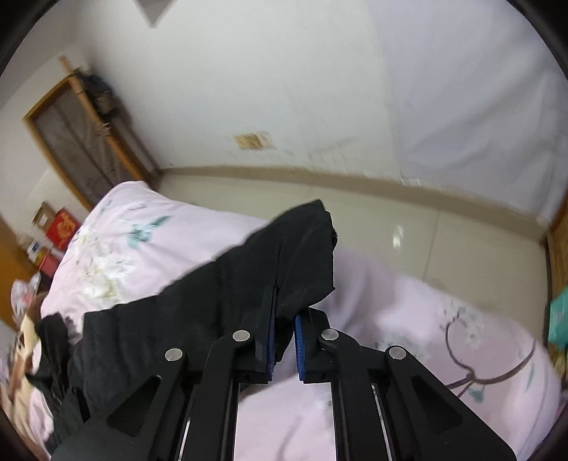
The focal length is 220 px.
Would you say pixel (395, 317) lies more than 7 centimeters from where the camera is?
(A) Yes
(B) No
A
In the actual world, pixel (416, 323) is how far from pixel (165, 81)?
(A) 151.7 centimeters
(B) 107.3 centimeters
A
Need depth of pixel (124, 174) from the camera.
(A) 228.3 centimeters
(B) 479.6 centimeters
A
